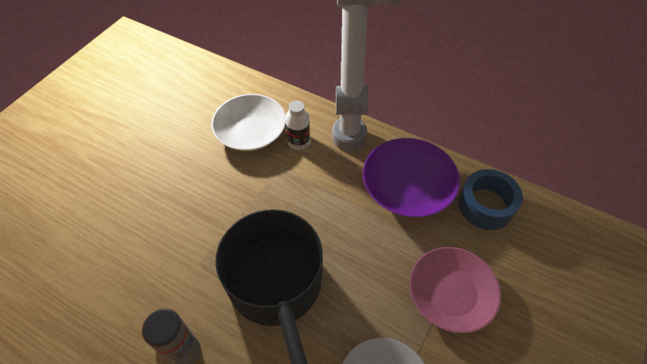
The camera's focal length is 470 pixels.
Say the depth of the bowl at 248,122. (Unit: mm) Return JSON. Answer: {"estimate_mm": 1028}
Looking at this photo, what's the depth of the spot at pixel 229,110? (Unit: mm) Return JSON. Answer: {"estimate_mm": 1025}
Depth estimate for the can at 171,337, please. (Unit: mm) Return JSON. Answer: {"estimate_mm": 639}
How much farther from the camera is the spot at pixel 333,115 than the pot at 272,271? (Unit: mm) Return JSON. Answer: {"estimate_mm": 213}
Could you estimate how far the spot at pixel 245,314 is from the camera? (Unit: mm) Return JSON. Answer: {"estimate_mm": 762}
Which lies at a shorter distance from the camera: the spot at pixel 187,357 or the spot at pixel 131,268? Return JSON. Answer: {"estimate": "spot at pixel 187,357"}
